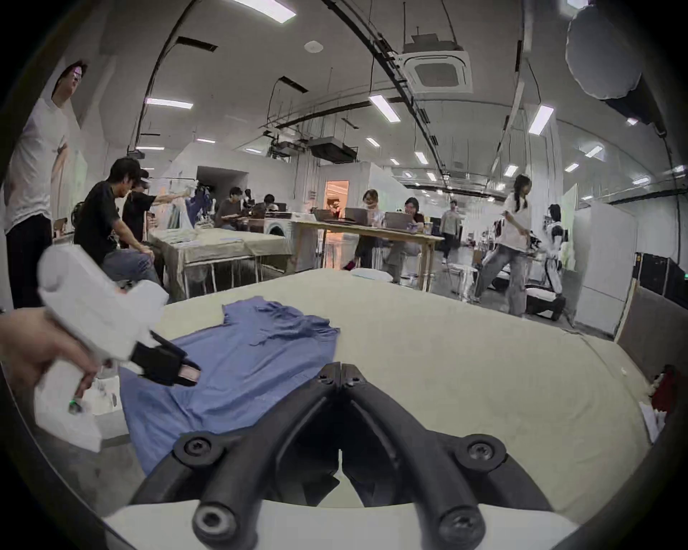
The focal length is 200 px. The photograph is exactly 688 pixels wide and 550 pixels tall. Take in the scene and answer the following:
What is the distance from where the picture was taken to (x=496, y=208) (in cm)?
664.2

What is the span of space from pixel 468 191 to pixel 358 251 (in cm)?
767.7

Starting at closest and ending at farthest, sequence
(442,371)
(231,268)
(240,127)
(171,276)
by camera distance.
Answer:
1. (442,371)
2. (171,276)
3. (231,268)
4. (240,127)

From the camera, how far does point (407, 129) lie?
6.162m

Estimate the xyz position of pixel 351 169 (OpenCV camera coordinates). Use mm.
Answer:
(271, -3922, 6923)

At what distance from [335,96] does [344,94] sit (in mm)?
341

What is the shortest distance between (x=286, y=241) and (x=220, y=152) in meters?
5.880

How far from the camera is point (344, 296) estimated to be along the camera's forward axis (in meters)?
0.874

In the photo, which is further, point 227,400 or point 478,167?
point 478,167

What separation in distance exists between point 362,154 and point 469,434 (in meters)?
9.527

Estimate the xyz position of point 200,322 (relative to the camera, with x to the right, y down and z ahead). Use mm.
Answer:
(-440, 145, 516)

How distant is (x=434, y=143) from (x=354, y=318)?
917.0 cm

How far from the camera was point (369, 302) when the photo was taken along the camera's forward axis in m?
0.826

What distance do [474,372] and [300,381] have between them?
426 millimetres

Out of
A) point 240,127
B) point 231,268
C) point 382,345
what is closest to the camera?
point 382,345

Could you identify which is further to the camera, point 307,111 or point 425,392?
point 307,111

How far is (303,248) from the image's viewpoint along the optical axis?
8.948 ft

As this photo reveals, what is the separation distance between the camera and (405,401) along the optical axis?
1.111ft

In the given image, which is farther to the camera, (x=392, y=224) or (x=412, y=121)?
(x=412, y=121)

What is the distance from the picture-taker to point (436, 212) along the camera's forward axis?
8.092 m

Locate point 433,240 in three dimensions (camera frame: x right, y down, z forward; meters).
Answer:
(0.789, -0.310, 1.669)

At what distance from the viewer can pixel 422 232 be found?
214.6 centimetres

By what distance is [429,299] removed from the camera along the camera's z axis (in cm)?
92.8
